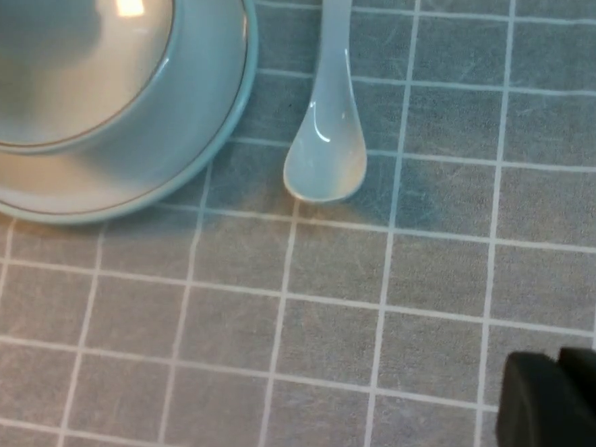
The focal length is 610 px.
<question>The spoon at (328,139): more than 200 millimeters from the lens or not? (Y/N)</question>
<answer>Y</answer>
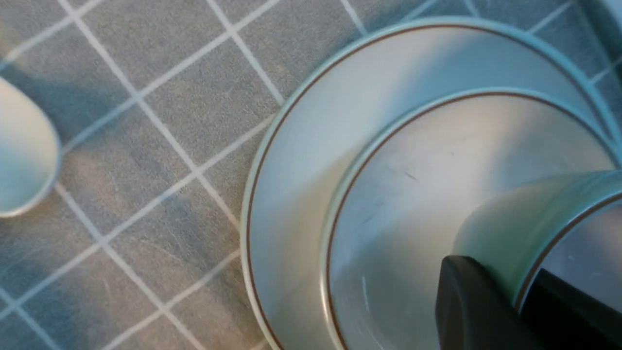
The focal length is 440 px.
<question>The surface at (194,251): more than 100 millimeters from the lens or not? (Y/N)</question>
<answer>Y</answer>
